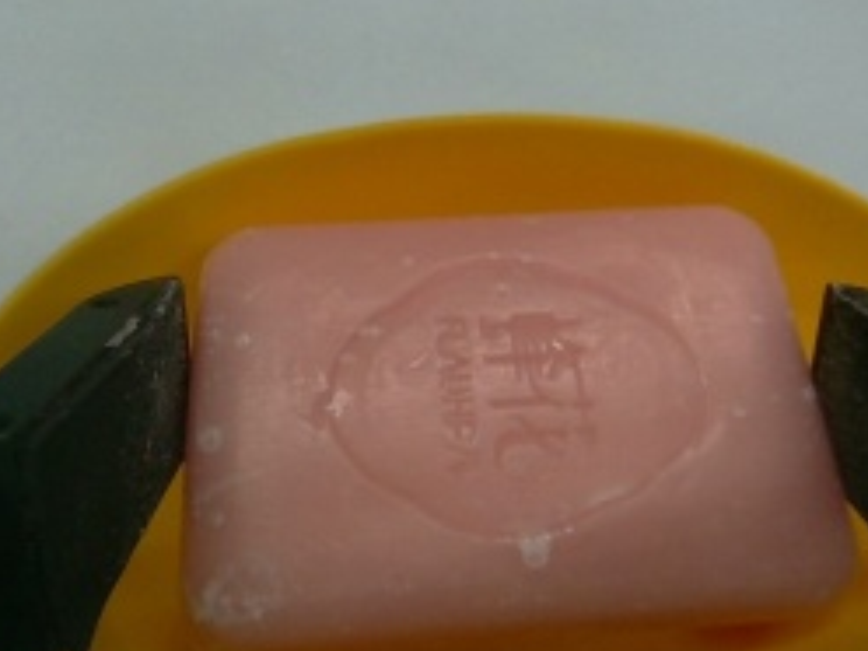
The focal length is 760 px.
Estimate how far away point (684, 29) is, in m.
0.186
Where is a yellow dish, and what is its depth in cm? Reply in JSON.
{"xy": [463, 162], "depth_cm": 10.6}
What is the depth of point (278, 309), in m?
0.081
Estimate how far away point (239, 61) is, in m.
0.177
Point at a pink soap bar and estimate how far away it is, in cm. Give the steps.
Pixel: (509, 428)
Endpoints: (190, 450), (814, 397)
Apparent size = sqrt((814 - 190)**2 + (450 - 397)**2) = 626 px
Actual size ~ 6.5 cm
Distance from the camera = focal length * actual size / apparent size = 760 * 6.5 / 626 = 7.9 cm
